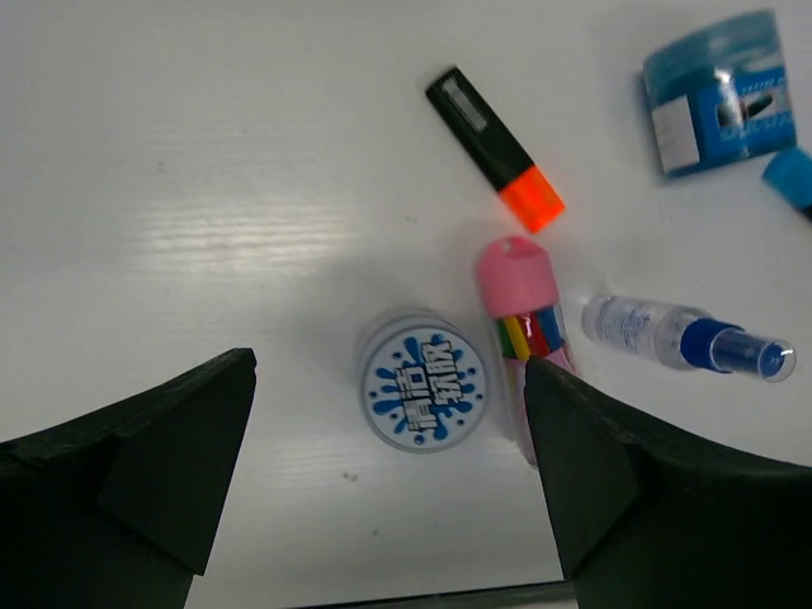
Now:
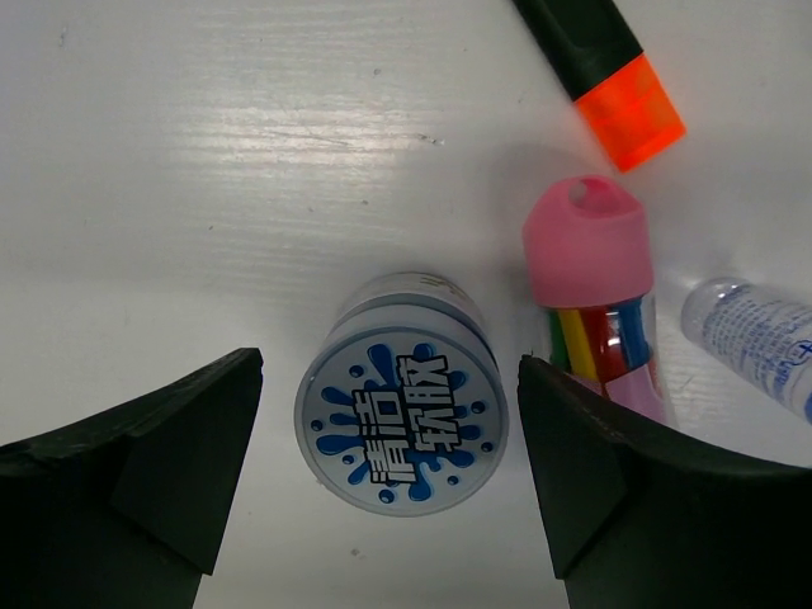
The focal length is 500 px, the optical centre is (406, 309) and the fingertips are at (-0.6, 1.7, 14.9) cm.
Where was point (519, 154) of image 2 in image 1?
[467, 225]
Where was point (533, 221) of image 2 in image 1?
[479, 264]
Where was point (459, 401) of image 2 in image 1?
[460, 369]
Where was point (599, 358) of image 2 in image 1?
[531, 345]
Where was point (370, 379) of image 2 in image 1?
[405, 360]
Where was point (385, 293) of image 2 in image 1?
[396, 315]
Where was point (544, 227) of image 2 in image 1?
[490, 266]
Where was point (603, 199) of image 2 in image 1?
[522, 248]
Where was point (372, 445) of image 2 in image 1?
[408, 405]
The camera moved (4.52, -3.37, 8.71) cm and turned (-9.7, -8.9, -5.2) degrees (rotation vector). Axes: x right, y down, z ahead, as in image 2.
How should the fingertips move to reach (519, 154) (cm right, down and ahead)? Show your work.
Match in image 1: (467, 225)
Lens distortion: small
Without the rotation = (467, 225) rotated by (9.7, 8.9, 5.2) degrees = (565, 140)
Disparity in x = 565 - 519 = 46 px
Pixels from centre = 565 - 406 = 159 px
Depth = (focal length * move right - pixels from centre * move ahead) / disparity = (500 * 4.52 - 159 * 8.71) / 46 = (2260 - 1384.89) / 46 = 875.11 / 46 = 19.0 cm
Right of the camera = (x - centre x) * depth / focal length = (519 - 406) * 19.0 / 500 = 4.3 cm
Down from the camera = (y - centre y) * depth / focal length = (154 - 309) * 19.0 / 500 = -5.9 cm
From the fingertips = (right, down, depth) - fingertips = (4.3, -5.9, 19.0) - (-0.6, 1.7, 14.9) = (4.9, -7.6, 4.1) cm
If I closed now, would that point be between the fingertips? no
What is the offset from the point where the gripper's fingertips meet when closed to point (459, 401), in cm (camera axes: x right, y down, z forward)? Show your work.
Match in image 1: (460, 369)
Lens distortion: small
Without the rotation = (460, 369) rotated by (9.7, 8.9, 5.2) degrees = (538, 293)
Disparity in y = 293 - 401 = -108 px
Pixels from centre = 293 - 309 = -16 px
Depth = (focal length * move down - pixels from centre * move ahead) / disparity = (500 * (-3.37) - (-16) * 8.71) / (-108) = (-1685 - (-139.36)) / (-108) = -1545.64 / (-108) = 14.3 cm
Right of the camera = (x - centre x) * depth / focal length = (459 - 406) * 14.3 / 500 = 1.5 cm
Down from the camera = (y - centre y) * depth / focal length = (401 - 309) * 14.3 / 500 = 2.6 cm
From the fingertips = (right, down, depth) - fingertips = (1.5, 2.6, 14.3) - (-0.6, 1.7, 14.9) = (2.1, 0.9, -0.6) cm
If I closed now, would that point be between the fingertips? maybe
